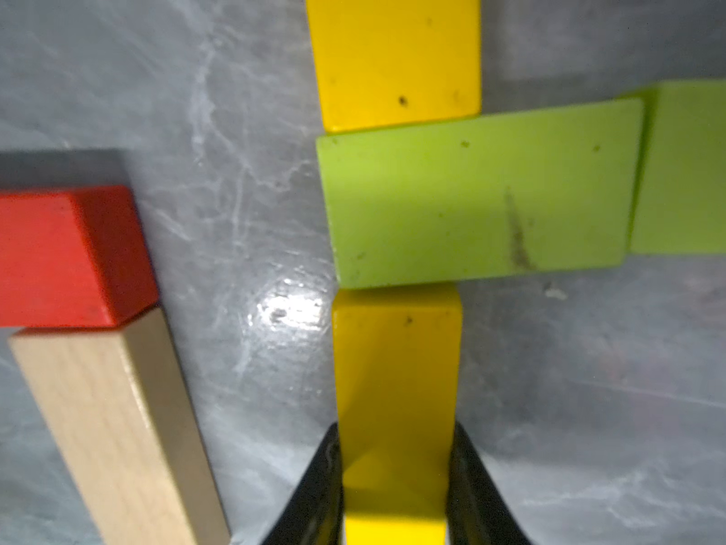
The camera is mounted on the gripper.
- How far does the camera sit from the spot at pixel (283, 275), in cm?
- Roughly 8.3 centimeters
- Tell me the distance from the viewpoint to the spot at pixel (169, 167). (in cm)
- Roughly 7.7 centimeters
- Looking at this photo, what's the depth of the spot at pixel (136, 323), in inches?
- Roughly 3.2 inches
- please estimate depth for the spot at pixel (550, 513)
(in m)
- Roughly 0.101 meters
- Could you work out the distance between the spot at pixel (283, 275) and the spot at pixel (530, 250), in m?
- Roughly 0.060 meters
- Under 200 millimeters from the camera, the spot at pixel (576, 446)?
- Yes
